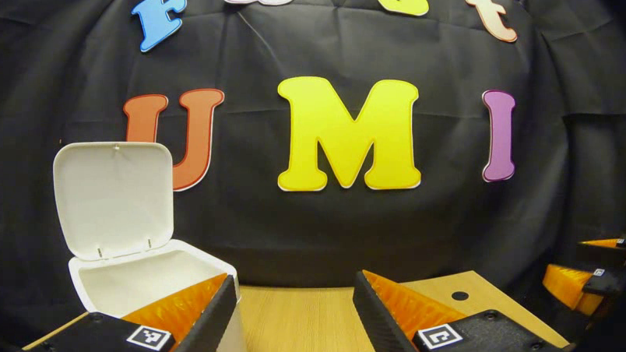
Of the two, the wooden table at column 302, row 331 and the white desktop bin at column 146, row 276, the farther is the wooden table.
From where the picture was taken, the surface at column 161, row 270 is about 33 centimetres away.
The white desktop bin at column 146, row 276 lies at a distance from the wooden table at column 302, row 331 of about 35 centimetres.
The surface at column 233, row 132 is at a depth of 57 centimetres.
Between the surface at column 440, row 281 and the surface at column 182, row 256, the greater distance from the camera belongs to the surface at column 440, row 281.
The surface at column 233, row 132 and the surface at column 440, row 281 are 76 centimetres apart.
The distance from the camera to the surface at column 248, row 163 is 58 centimetres.
From the viewpoint of this photo, the surface at column 293, row 22 is 56 centimetres away.
